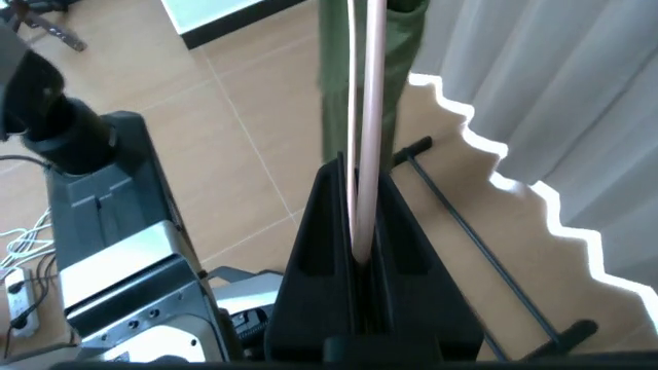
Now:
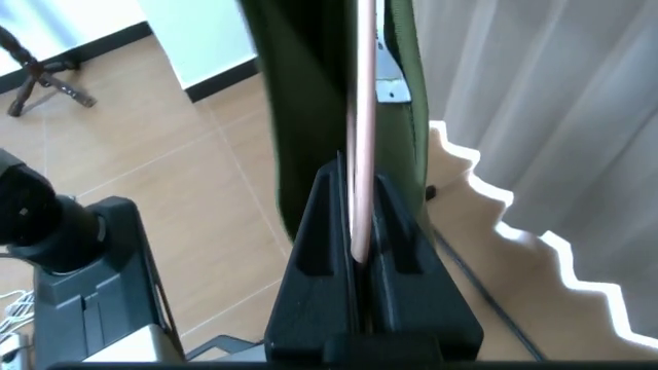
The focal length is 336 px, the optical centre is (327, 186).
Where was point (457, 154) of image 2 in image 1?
[451, 109]
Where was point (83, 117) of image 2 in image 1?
[74, 61]
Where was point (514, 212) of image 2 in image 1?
[507, 163]
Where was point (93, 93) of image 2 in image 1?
[83, 36]
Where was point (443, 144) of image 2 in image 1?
[438, 99]
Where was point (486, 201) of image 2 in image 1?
[480, 154]
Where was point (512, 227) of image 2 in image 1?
[505, 177]
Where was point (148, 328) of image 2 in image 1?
[162, 224]
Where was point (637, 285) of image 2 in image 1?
[616, 230]
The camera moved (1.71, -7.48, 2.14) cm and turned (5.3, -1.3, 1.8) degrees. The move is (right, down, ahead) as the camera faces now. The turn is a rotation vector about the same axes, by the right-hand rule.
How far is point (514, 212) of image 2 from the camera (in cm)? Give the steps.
Match in image 1: (507, 163)
Lens distortion: small
Corrected for the turn = (507, 163) rotated by (-5.3, 1.3, -1.8) degrees = (516, 188)
Parallax in y = 188 − 212 = -24 px
Pixels from centre = 188 − 186 = 2 px
Depth = (focal length × move down − pixels from centre × move ahead) ÷ parallax = (336 × (-7.48) − 2 × 2.14) ÷ (-24) = (-2513.28 − 4.28) ÷ (-24) = -2517.56 ÷ (-24) = 104.9 cm
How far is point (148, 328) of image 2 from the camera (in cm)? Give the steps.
Match in image 1: (162, 224)
Lens distortion: small
Corrected for the turn = (162, 224) rotated by (-5.3, 1.3, -1.8) degrees = (171, 260)
Parallax in y = 260 − 328 = -68 px
Pixels from centre = 260 − 186 = 74 px
Depth = (focal length × move down − pixels from centre × move ahead) ÷ parallax = (336 × (-7.48) − 74 × 2.14) ÷ (-68) = (-2513.28 − 158.36) ÷ (-68) = -2671.64 ÷ (-68) = 39.3 cm
